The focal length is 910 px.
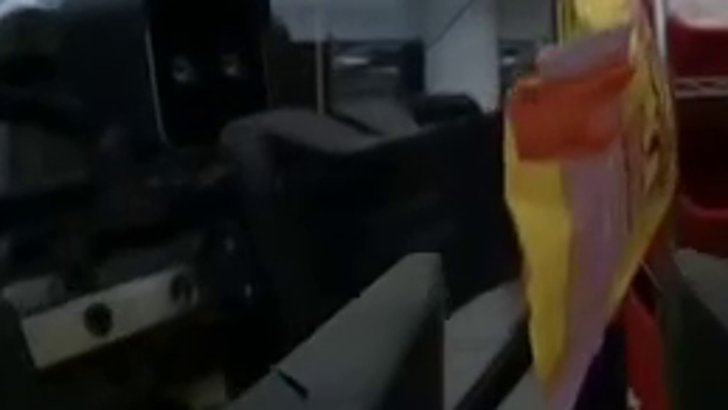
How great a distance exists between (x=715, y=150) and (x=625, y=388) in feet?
3.561

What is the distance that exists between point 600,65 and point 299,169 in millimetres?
91

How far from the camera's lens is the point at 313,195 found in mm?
201

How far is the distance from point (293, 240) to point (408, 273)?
0.100m

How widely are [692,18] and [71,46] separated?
148.3cm

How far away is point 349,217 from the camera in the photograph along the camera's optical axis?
20.2cm

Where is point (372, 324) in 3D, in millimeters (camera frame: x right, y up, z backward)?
(1, -11, -85)

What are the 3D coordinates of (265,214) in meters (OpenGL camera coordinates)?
(-0.020, -0.002, -0.196)

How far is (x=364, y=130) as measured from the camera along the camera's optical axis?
8.55 inches

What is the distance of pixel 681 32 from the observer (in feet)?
4.992

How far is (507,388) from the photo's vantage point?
673 millimetres

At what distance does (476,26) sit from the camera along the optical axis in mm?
4715

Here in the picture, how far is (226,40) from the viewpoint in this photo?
0.825 ft

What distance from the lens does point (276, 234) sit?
196mm

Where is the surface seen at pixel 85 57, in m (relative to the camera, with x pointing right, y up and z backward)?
(-0.073, 0.040, -0.248)

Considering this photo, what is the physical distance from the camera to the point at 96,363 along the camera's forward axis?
178mm
